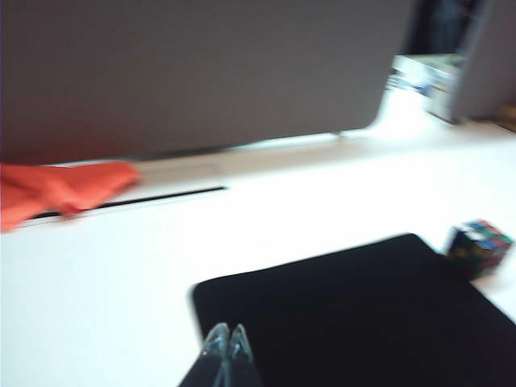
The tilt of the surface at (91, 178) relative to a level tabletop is 5 deg.
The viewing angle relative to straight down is 56 deg.
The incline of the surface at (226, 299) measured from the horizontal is 1 deg.
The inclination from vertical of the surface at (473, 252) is 3 deg.
